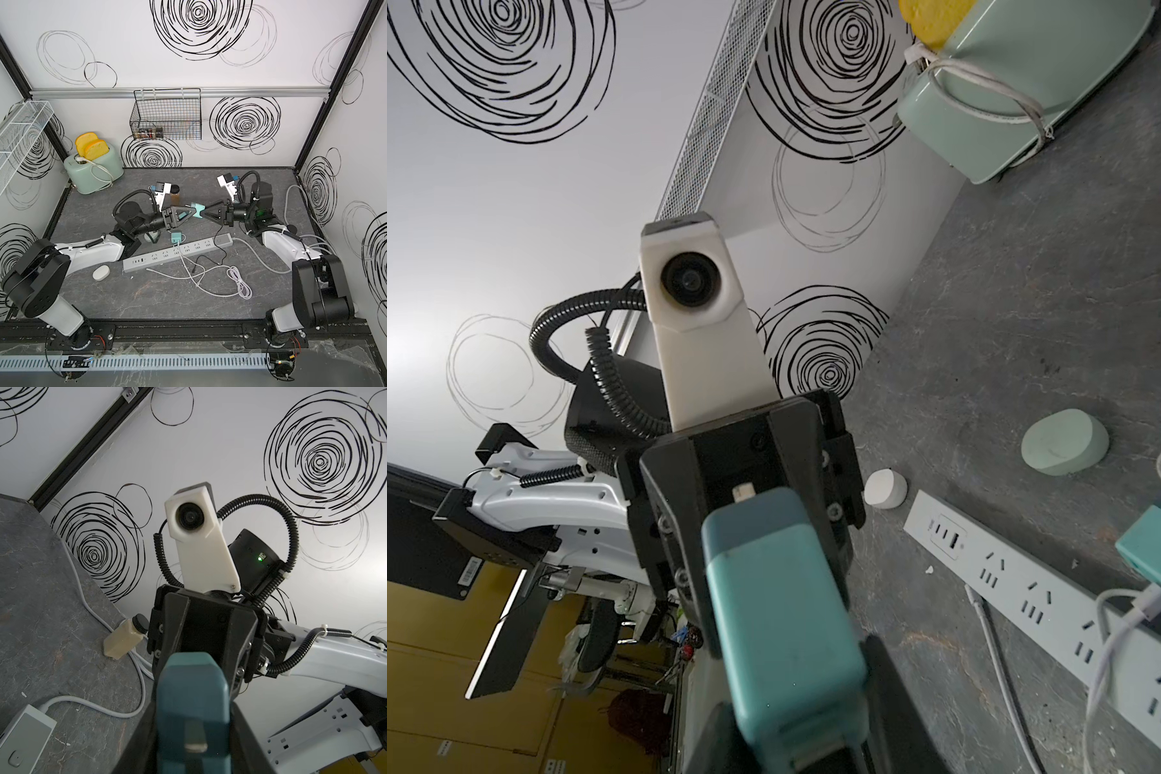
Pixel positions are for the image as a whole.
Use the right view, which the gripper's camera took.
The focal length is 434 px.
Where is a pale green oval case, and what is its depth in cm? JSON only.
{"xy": [1064, 443], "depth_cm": 35.7}
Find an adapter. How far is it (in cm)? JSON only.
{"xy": [776, 603], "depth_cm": 8.7}
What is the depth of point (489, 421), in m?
0.749
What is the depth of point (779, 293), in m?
0.786
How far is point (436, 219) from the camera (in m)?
0.649
